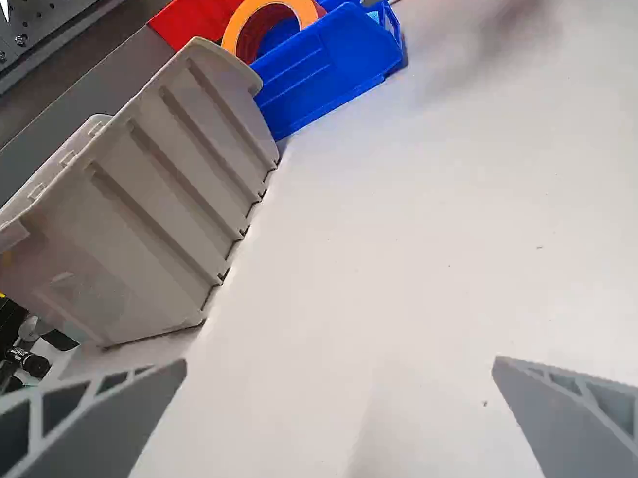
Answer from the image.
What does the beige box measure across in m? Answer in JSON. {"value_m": 0.234}
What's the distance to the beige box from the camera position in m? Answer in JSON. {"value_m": 0.278}
